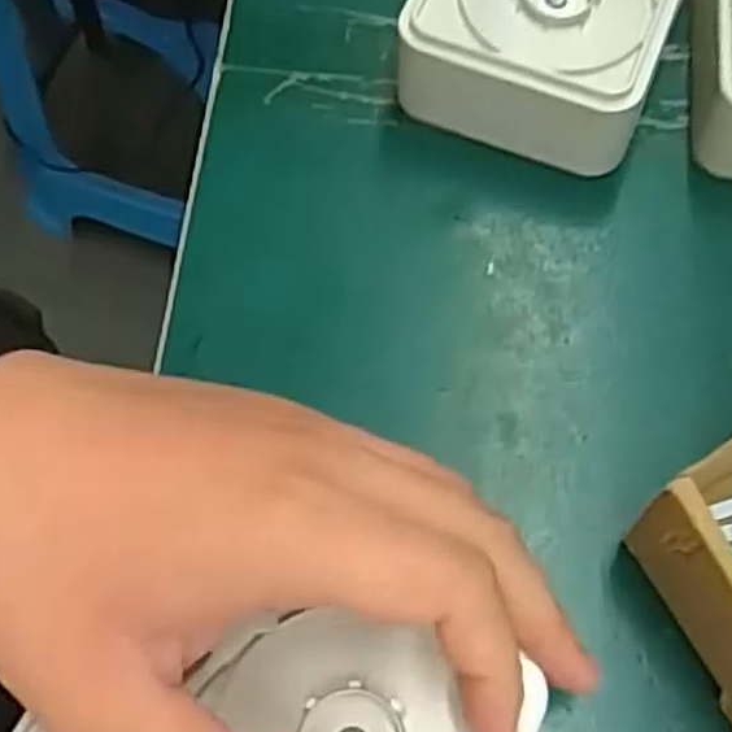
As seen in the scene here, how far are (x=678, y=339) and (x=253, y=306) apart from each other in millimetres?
162

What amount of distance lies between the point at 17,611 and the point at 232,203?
8.04 inches

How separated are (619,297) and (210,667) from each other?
0.664 ft

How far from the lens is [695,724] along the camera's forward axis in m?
0.301

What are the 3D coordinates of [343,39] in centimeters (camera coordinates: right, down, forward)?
(-0.9, -13.8, 41.4)

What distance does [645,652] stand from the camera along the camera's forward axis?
12.27 inches

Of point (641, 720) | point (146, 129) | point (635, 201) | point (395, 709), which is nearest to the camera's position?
point (395, 709)

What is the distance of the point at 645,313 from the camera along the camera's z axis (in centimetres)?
36.1

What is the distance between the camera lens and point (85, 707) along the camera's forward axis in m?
0.231

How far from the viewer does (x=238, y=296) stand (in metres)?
0.379

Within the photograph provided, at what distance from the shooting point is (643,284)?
366 mm

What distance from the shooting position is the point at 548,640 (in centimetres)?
25.6

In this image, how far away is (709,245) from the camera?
1.222 ft

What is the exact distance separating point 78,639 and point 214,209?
205mm

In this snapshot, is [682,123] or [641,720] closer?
[641,720]

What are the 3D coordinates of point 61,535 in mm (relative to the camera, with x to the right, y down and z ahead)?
(-69, 39, 227)

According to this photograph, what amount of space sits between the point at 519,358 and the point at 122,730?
189 mm

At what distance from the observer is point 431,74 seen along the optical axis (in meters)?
0.370

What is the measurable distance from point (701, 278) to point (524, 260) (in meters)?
0.070

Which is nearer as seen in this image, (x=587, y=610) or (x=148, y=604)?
(x=148, y=604)

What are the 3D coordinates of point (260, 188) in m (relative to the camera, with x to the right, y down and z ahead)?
(-0.042, -0.071, 0.396)

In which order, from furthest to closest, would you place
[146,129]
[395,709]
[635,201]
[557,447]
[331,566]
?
[146,129]
[635,201]
[557,447]
[395,709]
[331,566]
